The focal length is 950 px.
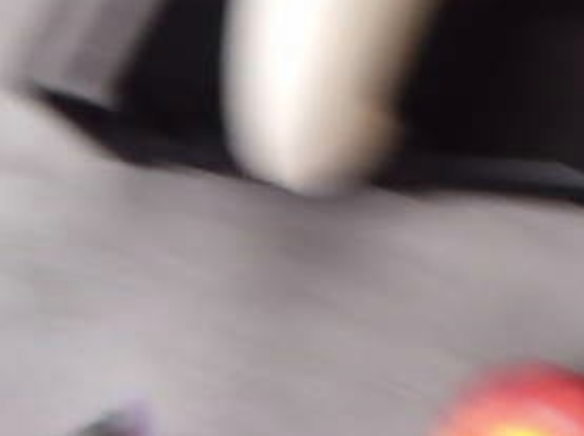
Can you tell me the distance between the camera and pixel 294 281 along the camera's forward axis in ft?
1.490

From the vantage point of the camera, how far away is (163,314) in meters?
0.488

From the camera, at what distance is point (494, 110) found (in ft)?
1.422

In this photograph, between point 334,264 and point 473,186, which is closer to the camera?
point 473,186

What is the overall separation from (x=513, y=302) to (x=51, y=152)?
0.333 m

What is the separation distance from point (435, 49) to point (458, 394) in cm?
15.8

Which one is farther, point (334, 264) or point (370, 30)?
point (334, 264)

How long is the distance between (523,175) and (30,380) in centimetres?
28.5

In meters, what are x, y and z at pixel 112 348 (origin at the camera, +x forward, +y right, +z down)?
(0.496, -0.091, 0.067)

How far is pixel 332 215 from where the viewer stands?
1.514ft

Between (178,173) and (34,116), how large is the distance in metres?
0.148

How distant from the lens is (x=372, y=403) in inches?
15.73

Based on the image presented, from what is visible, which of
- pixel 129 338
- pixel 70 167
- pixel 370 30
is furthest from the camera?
pixel 70 167

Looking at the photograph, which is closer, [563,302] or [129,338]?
[563,302]

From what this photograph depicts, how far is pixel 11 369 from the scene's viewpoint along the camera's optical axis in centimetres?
52.9

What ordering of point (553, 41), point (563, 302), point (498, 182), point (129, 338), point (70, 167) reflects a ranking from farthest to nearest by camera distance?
point (70, 167)
point (129, 338)
point (553, 41)
point (498, 182)
point (563, 302)

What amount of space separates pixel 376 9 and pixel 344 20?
0.093 ft

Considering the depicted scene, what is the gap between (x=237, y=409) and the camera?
0.436 m

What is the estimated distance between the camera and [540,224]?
39.7cm

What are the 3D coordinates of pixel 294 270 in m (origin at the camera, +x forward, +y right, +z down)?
(0.457, 0.001, 0.025)

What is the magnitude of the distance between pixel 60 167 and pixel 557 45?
0.312m

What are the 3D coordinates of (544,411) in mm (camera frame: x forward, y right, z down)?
(292, 79, 61)

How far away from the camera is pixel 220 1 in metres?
0.473
